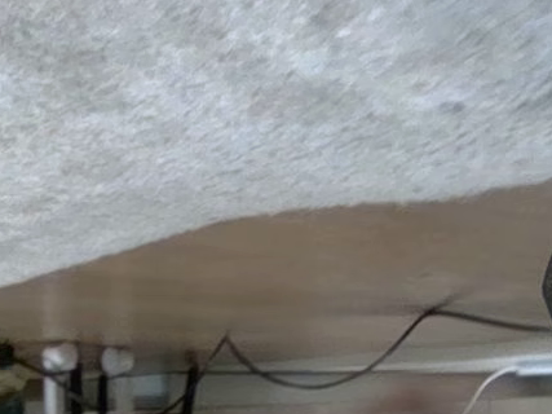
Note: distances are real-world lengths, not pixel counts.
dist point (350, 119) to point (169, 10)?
They're about 88 millimetres apart.
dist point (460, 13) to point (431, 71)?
They're about 29 millimetres apart.
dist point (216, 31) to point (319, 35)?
They're about 24 millimetres apart.
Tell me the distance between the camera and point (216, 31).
Depth: 194 millimetres.
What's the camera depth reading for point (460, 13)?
It's 195 millimetres away.
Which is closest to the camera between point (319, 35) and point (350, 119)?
Closer: point (319, 35)
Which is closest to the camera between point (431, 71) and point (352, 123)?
It looks like point (431, 71) is nearer.
